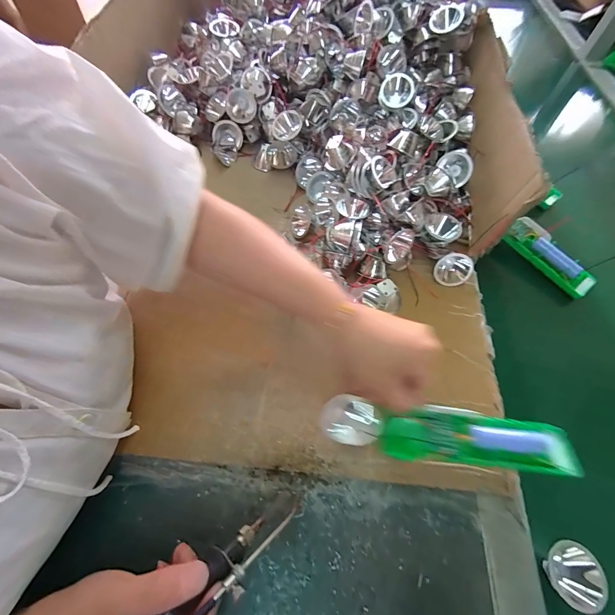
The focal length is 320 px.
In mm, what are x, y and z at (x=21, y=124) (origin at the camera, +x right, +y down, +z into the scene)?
(-159, -102, 178)

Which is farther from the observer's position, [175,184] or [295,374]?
[295,374]

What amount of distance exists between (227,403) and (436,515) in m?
0.217

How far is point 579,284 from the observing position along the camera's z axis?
1.303ft

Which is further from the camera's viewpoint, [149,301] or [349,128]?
[349,128]

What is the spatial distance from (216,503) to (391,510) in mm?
156

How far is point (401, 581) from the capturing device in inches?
10.26

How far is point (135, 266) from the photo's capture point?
11.27 inches

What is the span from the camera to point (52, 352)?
0.711ft

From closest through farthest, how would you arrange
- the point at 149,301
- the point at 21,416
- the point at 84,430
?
the point at 21,416, the point at 84,430, the point at 149,301

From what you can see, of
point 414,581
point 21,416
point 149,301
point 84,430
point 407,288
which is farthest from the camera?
point 407,288

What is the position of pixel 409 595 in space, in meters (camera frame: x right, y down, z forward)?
(0.081, 0.230, 0.256)

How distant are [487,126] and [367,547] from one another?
1.624 ft

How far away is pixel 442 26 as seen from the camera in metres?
0.429

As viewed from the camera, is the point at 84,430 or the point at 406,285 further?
the point at 406,285

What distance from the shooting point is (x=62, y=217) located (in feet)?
0.682

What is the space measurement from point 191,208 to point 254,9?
406mm

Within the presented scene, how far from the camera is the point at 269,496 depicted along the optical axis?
0.288 m

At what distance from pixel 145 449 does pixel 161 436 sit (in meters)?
0.017

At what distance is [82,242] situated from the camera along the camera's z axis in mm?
232

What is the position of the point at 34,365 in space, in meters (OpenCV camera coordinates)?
(-0.175, 0.037, 0.205)

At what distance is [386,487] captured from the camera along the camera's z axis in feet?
0.962

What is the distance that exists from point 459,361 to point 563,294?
0.197 meters
